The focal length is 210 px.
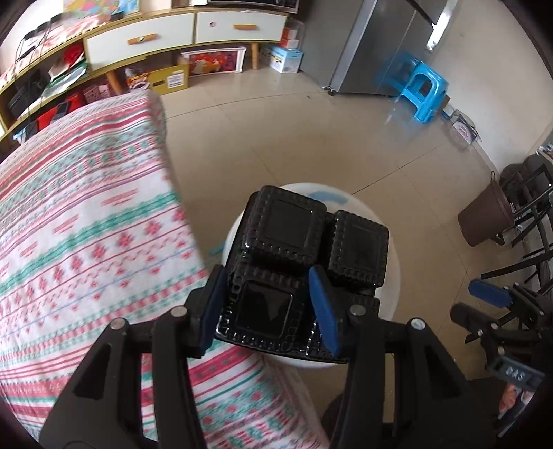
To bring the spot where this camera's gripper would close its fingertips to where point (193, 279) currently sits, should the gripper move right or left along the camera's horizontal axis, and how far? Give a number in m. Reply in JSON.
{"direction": "left", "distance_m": 0.058}

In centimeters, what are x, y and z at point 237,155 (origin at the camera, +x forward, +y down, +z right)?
(64.9, -19.7, -9.4)

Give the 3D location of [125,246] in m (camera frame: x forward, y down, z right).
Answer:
(0.151, 0.024, -0.120)

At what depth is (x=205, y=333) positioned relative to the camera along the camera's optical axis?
2.69 inches

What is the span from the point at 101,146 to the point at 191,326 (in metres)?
0.25

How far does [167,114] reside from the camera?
698mm

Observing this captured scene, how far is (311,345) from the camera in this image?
105 mm

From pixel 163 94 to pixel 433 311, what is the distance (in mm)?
1380

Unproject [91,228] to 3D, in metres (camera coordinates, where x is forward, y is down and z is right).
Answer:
(0.147, 0.010, -0.163)

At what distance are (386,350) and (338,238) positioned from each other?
77mm

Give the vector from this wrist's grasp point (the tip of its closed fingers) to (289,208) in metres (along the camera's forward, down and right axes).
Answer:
(0.001, -0.041, 0.014)

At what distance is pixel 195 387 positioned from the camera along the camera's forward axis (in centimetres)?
11.2

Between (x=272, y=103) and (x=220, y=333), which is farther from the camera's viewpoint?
(x=272, y=103)

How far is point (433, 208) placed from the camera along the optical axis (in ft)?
2.44

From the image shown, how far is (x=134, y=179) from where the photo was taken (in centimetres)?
18.6

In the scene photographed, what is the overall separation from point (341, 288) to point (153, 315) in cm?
13.6

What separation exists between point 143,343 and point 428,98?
1.90 metres

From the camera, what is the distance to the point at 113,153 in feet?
0.64

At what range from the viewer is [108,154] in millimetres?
191

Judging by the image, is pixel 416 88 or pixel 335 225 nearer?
pixel 335 225

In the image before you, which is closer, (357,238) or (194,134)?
(357,238)

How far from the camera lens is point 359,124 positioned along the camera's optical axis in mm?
915

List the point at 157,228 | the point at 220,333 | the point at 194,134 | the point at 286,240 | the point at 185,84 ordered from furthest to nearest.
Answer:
1. the point at 185,84
2. the point at 194,134
3. the point at 157,228
4. the point at 286,240
5. the point at 220,333

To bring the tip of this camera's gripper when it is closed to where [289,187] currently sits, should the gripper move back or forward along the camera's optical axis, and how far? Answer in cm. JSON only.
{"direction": "forward", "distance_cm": 9.6}

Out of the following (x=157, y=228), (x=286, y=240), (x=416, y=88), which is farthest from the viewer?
(x=416, y=88)

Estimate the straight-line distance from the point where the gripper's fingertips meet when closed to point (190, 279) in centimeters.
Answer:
6.6

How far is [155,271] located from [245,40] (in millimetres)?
1127
